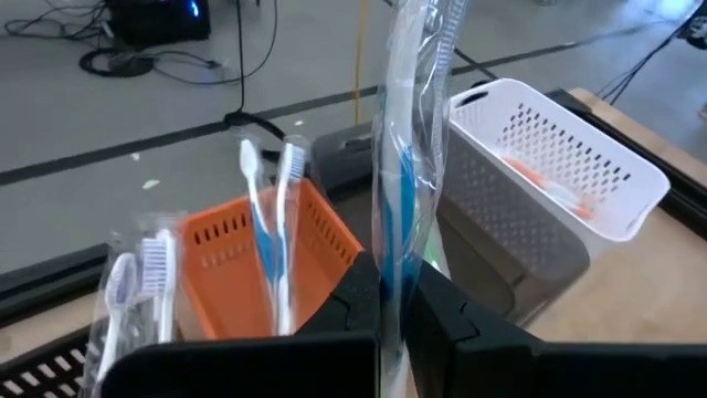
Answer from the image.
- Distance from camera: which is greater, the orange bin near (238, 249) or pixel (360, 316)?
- The orange bin near (238, 249).
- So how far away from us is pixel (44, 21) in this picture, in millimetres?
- 1961 mm.
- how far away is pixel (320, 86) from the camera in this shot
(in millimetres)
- 2031 mm.
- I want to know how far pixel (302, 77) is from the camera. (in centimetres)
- 205.6 cm.
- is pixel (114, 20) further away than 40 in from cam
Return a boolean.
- True
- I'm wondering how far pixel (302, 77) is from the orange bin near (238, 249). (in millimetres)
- 1937 mm.
